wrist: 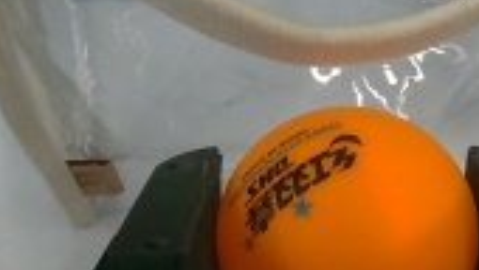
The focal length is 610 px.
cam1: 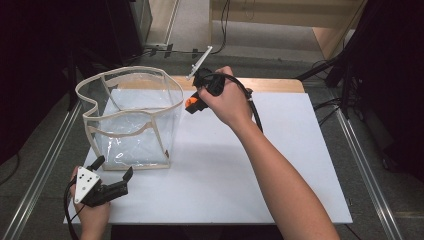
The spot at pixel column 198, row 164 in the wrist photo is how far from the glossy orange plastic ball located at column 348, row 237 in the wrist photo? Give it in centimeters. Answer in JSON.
{"result_cm": 3.2}
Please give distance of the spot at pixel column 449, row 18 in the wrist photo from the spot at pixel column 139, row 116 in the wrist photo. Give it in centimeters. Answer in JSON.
{"result_cm": 23.4}
